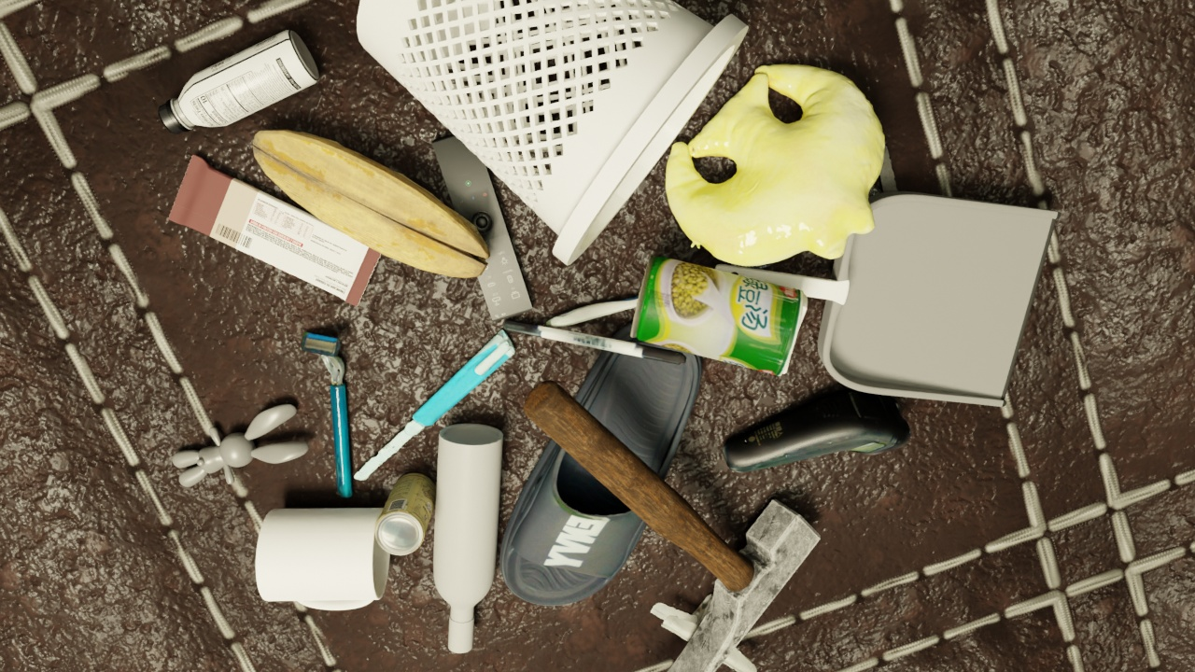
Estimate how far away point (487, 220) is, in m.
0.67
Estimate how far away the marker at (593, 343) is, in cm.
67.9
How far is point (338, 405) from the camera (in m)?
0.70
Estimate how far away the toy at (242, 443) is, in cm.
70.4
